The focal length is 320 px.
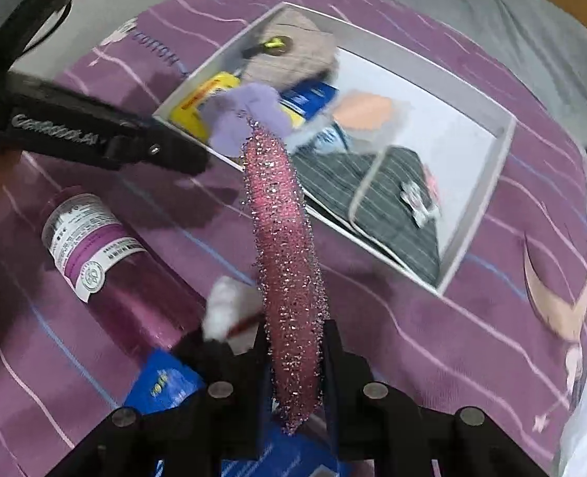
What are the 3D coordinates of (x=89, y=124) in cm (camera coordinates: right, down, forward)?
(-6.8, -3.9, 8.7)

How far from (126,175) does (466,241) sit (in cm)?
25.4

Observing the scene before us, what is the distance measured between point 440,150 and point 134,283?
259 mm

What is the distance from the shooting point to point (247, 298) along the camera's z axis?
0.557 feet

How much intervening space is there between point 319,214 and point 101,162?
0.450 feet

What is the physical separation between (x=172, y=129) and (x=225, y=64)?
93 millimetres

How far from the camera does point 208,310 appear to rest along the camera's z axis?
6.58 inches

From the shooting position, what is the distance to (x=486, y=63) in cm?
32.3

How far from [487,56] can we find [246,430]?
48.5cm

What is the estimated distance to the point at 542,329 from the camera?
0.187 meters

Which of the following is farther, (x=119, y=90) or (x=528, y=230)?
(x=119, y=90)

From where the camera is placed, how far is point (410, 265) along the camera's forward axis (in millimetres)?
197

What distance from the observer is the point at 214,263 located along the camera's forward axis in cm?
20.7

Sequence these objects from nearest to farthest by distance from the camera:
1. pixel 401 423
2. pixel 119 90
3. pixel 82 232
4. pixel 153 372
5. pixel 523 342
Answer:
1. pixel 401 423
2. pixel 153 372
3. pixel 82 232
4. pixel 523 342
5. pixel 119 90

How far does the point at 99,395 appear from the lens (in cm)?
15.6

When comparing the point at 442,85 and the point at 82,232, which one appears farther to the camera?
the point at 442,85

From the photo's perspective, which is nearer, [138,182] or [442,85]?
[138,182]

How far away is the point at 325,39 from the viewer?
24.1cm

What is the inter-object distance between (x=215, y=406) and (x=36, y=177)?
0.259 m

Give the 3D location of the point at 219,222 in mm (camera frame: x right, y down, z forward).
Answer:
(-52, -11, 222)

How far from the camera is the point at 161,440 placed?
6.2 centimetres

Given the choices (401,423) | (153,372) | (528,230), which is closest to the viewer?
(401,423)

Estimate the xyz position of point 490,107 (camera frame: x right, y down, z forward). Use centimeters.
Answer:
(18.2, -12.3, 23.9)
